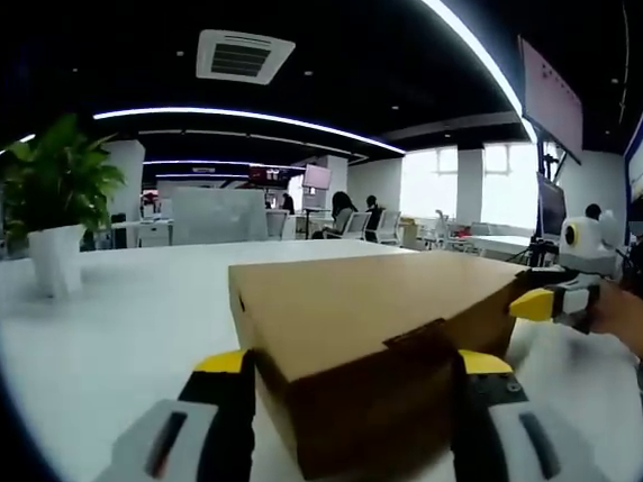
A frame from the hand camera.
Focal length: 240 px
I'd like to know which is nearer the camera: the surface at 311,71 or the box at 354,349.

The box at 354,349 is closest.

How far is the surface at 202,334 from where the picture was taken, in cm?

About 24.5 cm from the camera.

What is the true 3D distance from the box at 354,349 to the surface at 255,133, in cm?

Best guess: 545.6 cm.

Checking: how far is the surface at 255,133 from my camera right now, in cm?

Estimated at 473.1 cm.

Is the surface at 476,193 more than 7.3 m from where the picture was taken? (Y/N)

N

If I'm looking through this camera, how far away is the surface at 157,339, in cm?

Roughly 21.4 cm from the viewpoint.

